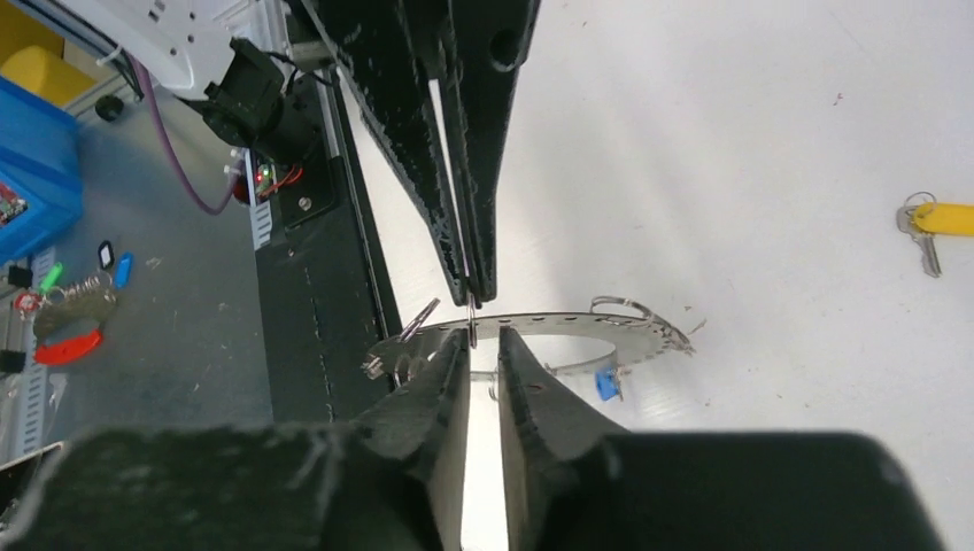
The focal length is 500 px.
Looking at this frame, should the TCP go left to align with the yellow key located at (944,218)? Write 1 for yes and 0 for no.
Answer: 0
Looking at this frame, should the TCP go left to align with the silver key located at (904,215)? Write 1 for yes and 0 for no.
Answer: 0
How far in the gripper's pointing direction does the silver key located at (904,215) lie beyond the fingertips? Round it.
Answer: Something like 18 centimeters.
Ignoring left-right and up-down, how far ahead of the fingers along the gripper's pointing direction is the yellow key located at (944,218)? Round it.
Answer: Around 16 centimeters to go.
